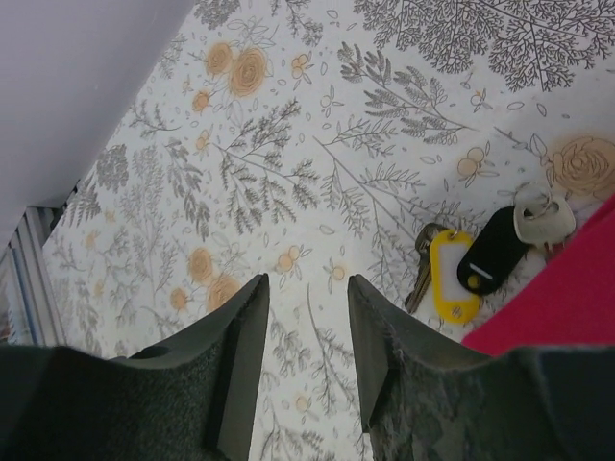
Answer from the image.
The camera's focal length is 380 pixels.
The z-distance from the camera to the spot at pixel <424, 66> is 219 millimetres.
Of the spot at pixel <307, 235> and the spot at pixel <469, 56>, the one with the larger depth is the spot at pixel <307, 235>.
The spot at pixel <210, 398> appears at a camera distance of 64 millimetres.
